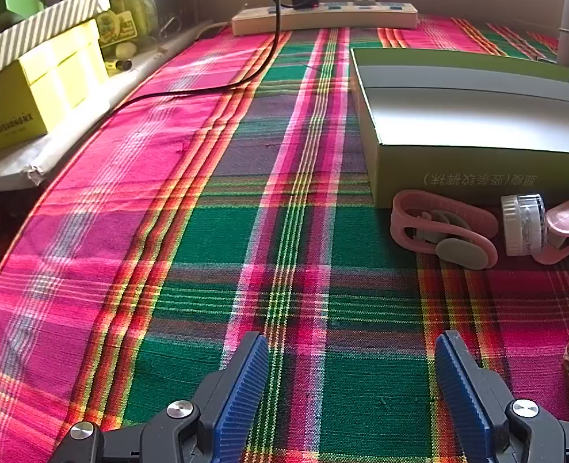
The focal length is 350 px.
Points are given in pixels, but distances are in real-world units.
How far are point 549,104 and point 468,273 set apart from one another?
216mm

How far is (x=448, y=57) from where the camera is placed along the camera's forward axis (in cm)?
23.1

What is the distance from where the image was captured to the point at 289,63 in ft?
1.05

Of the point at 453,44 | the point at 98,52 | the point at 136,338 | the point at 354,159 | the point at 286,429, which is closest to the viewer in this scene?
the point at 286,429

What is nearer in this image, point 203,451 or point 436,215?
point 203,451

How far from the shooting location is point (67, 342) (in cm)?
14.0

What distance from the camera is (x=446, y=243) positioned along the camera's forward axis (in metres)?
0.13

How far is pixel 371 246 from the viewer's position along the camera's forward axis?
0.15 meters

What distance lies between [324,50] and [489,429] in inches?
14.62

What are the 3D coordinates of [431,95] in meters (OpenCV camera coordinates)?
(0.108, -0.107, 0.242)

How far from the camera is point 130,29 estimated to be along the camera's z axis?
1.508 ft

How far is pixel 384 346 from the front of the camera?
119 mm

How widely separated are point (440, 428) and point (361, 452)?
0.03m

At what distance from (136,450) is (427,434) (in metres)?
0.09

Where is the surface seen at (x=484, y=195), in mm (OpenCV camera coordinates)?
(93, -18, 148)

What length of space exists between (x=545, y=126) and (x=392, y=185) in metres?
0.16

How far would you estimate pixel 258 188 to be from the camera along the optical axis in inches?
7.50

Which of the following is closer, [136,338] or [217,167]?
[136,338]

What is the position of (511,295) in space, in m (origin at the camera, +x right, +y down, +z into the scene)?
(0.092, 0.026, 0.122)

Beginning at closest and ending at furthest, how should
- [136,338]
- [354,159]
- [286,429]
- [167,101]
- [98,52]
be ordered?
[286,429] → [136,338] → [354,159] → [167,101] → [98,52]

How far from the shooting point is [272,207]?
0.18m

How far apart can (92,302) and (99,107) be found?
10.91 inches

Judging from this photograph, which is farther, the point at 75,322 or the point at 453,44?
the point at 453,44
